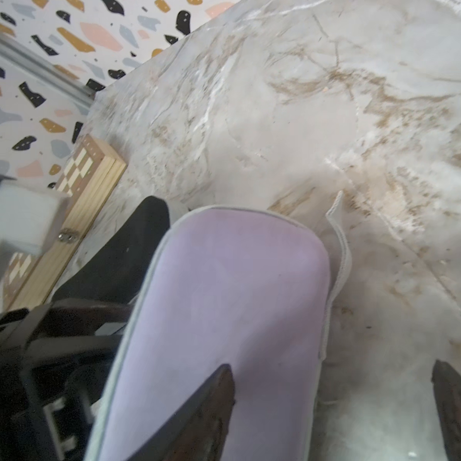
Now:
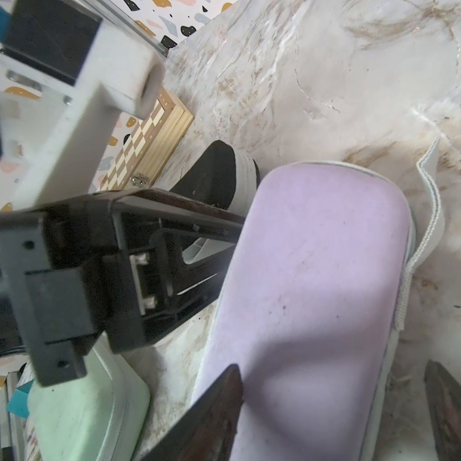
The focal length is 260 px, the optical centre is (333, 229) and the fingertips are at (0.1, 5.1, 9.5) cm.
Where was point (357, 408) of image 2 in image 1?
[293, 437]
